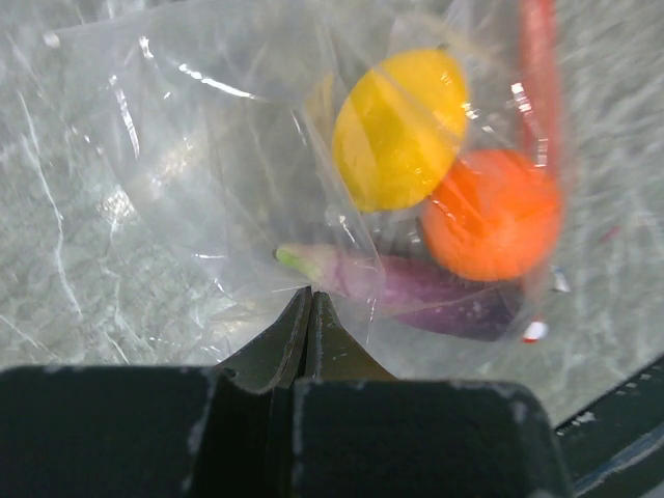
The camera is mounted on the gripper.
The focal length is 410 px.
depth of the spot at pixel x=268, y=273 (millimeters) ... 265
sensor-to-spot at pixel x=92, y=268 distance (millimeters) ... 247
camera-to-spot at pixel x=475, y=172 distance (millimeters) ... 226
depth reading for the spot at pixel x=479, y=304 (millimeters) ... 294
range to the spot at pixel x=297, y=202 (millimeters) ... 255
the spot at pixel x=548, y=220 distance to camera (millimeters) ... 240
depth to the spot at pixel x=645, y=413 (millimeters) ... 350
